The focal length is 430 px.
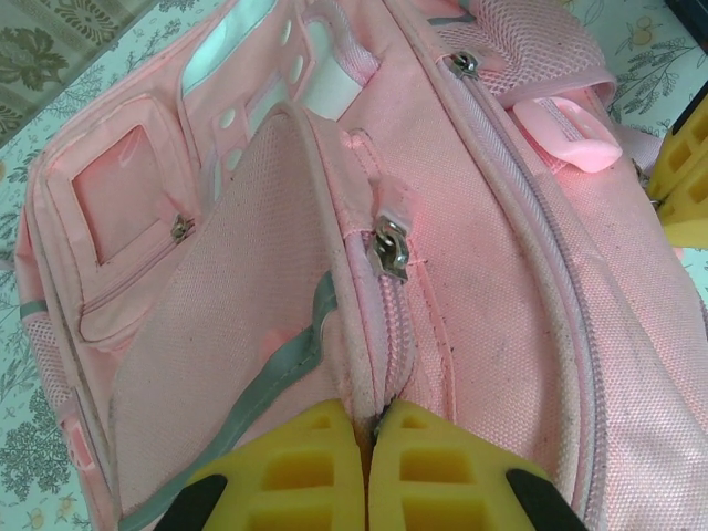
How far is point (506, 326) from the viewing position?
0.110 metres

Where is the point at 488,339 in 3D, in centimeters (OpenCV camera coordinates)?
(3.3, 1.9, 11.0)

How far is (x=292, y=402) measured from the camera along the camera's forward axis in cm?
10.1

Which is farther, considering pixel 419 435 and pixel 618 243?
pixel 618 243

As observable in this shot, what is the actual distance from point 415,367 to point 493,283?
34 millimetres

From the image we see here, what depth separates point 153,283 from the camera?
0.871 feet

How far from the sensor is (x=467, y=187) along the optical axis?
0.127 meters

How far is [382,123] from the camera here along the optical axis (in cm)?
14.5

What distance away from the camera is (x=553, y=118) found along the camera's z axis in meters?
0.148

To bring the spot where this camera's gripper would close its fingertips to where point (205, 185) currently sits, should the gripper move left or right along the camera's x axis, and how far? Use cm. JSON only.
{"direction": "left", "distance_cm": 9.9}

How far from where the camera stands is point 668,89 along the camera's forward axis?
272 millimetres

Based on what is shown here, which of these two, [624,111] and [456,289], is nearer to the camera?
[456,289]

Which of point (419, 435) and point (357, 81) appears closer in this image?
point (419, 435)

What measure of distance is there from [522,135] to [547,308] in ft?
0.236

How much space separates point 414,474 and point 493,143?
0.323 ft

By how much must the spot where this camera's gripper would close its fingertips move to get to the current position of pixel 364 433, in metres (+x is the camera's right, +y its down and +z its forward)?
(-0.001, -0.004, -0.017)

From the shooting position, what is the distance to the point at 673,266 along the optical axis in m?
0.141

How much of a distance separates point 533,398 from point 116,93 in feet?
1.118

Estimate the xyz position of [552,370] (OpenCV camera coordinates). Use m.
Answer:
(0.047, 0.025, 0.102)

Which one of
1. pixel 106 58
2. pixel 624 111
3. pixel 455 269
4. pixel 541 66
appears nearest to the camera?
pixel 455 269

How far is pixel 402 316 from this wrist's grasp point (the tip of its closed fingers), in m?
0.025

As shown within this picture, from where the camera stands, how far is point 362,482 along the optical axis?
0.062 metres

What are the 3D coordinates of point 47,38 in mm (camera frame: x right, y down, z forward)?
(-301, -221, 413)

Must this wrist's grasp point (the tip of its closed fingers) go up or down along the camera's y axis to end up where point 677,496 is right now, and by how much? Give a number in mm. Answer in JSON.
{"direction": "down", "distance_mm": 21}

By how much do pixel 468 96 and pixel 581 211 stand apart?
0.172ft

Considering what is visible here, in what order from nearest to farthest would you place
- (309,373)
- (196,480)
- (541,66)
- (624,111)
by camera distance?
(196,480), (309,373), (541,66), (624,111)

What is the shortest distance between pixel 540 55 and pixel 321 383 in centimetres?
14.7
